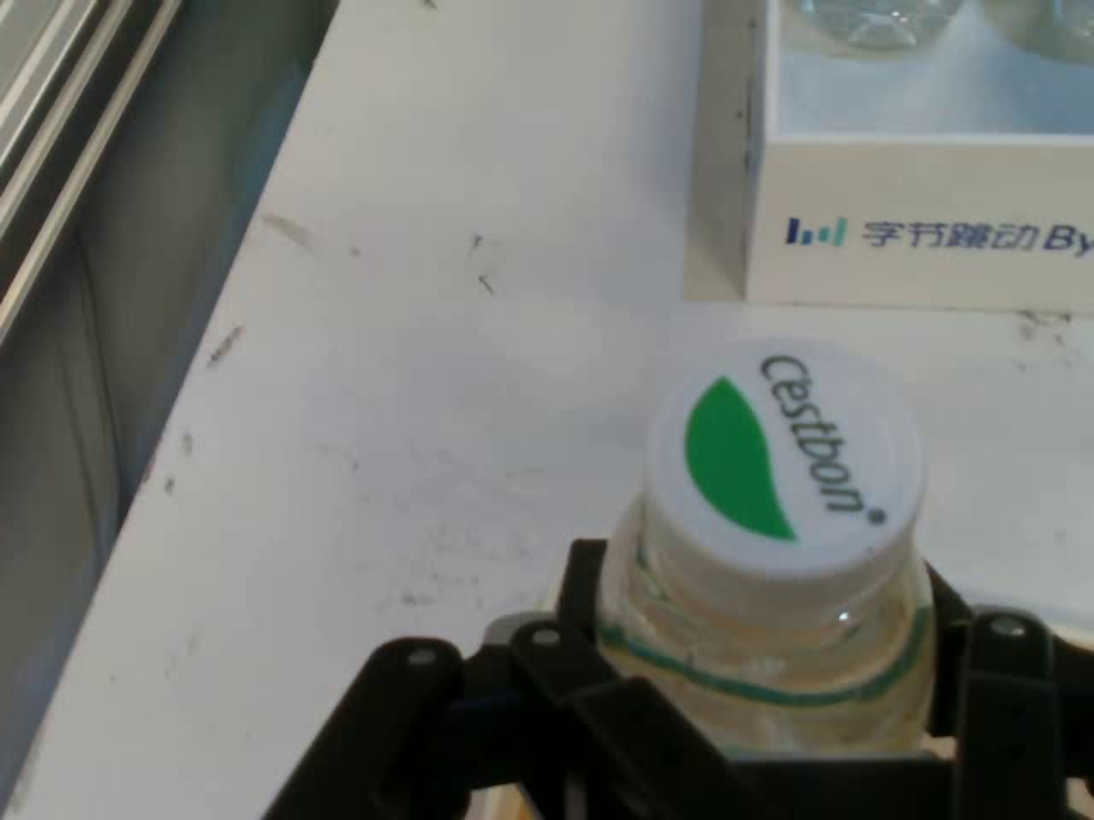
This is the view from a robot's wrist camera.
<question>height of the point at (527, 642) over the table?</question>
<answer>approximately 17.7 cm</answer>
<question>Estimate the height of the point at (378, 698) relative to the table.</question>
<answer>approximately 18.8 cm</answer>
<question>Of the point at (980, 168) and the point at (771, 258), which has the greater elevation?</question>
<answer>the point at (980, 168)</answer>
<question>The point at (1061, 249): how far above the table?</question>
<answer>approximately 3.3 cm</answer>
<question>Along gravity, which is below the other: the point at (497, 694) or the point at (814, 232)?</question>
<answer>the point at (814, 232)</answer>
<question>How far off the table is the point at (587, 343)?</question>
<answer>approximately 0.0 cm</answer>
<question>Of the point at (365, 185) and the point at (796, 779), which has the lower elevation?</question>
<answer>the point at (365, 185)</answer>
